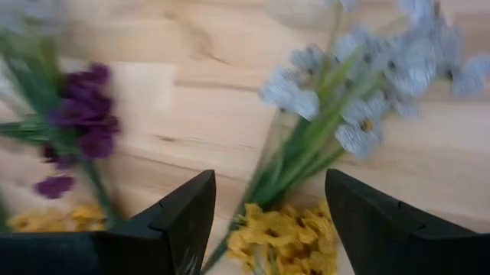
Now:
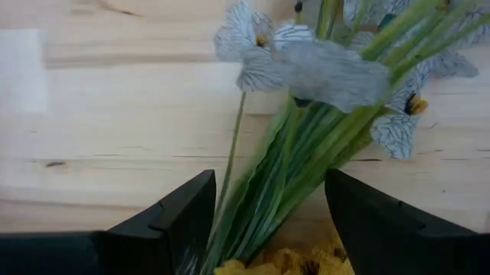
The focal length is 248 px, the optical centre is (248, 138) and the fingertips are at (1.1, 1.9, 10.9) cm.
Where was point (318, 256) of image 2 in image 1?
[307, 214]
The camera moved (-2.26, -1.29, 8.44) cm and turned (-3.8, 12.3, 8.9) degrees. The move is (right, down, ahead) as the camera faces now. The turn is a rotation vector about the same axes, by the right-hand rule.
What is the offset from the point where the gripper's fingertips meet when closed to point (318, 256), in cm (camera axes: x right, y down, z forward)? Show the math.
Match in image 1: (307, 214)
Lens distortion: small
Corrected for the turn = (307, 214) rotated by (3.8, -12.3, -8.9) degrees = (262, 189)
Parallax in y = 189 - 256 = -67 px
Pixels from centre = 189 - 138 = 51 px
Depth = (focal length * move down - pixels from centre * move ahead) / parallax = (248 * (-1.29) - 51 * 8.44) / (-67) = (-319.92 - 430.44) / (-67) = -750.36 / (-67) = 11.2 cm
Right of the camera = (x - centre x) * depth / focal length = (318 - 248) * 11.2 / 248 = 3.2 cm
Down from the camera = (y - centre y) * depth / focal length = (256 - 138) * 11.2 / 248 = 5.3 cm
From the fingertips = (right, down, depth) - fingertips = (3.2, 5.3, 11.2) - (1.1, 1.9, 10.9) = (2.1, 3.4, 0.3) cm
If I closed now, would that point be between the fingertips? no
